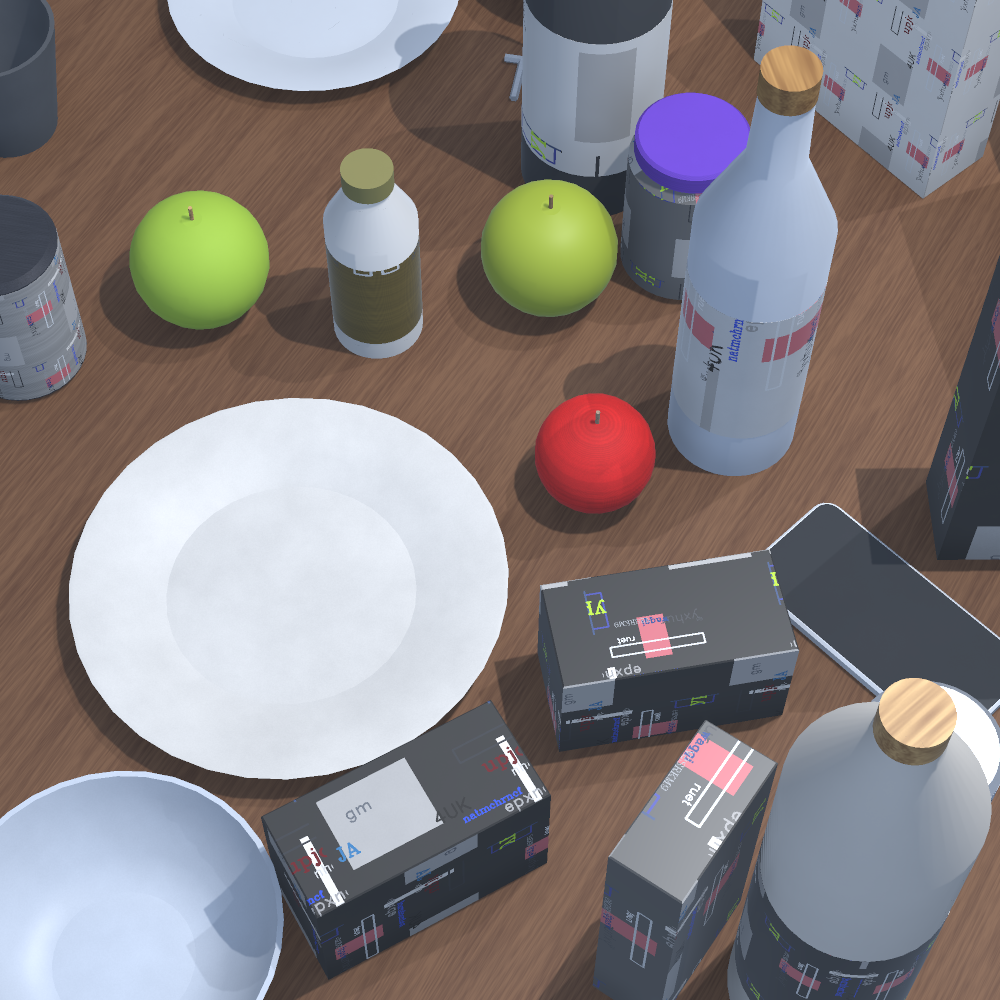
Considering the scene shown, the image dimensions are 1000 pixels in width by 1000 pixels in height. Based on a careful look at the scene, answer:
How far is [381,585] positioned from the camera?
1.191 metres

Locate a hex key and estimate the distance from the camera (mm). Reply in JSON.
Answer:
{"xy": [517, 75], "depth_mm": 1398}

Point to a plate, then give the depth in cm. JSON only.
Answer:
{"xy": [288, 588], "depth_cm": 118.9}

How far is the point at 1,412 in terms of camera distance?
4.127 ft

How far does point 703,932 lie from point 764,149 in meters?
0.386

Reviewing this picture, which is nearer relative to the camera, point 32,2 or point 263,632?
point 263,632

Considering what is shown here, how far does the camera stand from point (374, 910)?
102.9 centimetres

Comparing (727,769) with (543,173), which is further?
(543,173)

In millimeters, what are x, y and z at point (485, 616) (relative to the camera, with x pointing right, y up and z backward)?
(-8, -65, -1165)

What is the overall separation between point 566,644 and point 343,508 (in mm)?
194

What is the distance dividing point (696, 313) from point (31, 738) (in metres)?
0.429

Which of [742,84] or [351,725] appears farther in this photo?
[742,84]

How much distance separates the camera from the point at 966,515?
1163 mm

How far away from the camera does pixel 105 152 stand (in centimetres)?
136.7

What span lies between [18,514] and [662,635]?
1.286 feet

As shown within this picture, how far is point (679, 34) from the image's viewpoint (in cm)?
142.5

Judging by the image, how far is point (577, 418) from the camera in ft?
3.875

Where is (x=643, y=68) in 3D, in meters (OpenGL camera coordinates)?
(0.085, 0.255, -1.238)

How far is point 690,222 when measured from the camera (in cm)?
123.4
